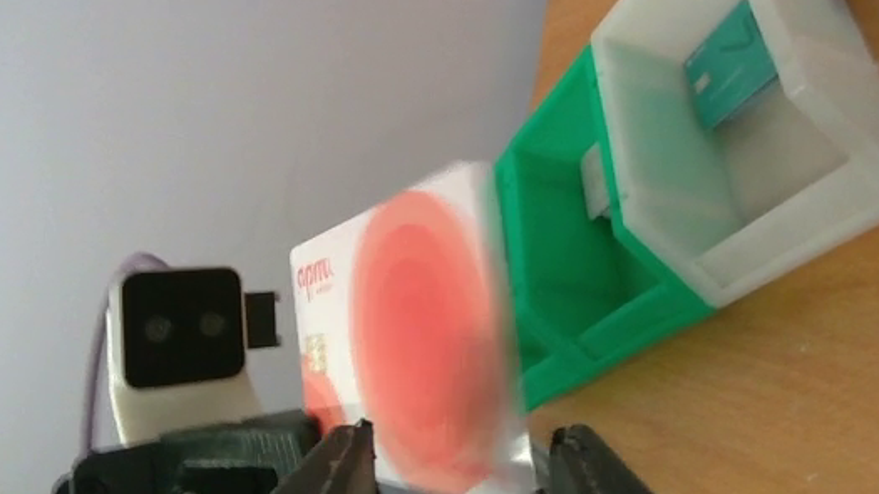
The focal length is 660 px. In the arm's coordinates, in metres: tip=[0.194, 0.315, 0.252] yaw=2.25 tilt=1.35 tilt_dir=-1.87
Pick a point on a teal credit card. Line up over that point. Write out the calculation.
Teal credit card: at (732, 66)
Where the gripper would land: (496, 463)
Offset right in the picture ≈ -0.118 m (as if seen from straight overhead; perspective puts the point's pixel right of the landing spot)
Offset up in the picture ≈ 0.248 m
Picture right, in the arm's axes = (cos(yaw), sin(yaw)) = (cos(2.25), sin(2.25)) = (-0.628, 0.778)
Picture up, in the arm's axes = (-sin(yaw), cos(yaw)) = (-0.778, -0.628)
Move = offset right × picture right + offset up × picture up = -0.118 × (-0.628, 0.778) + 0.248 × (-0.778, -0.628) = (-0.119, -0.248) m
New position = tip + move = (0.194, 0.315) + (-0.119, -0.248) = (0.075, 0.067) m
Length of the move = √((-0.119)² + (-0.248)²) = 0.275 m
Lined up before the move (within 0.02 m)? 0.275 ≥ 0.02, so no
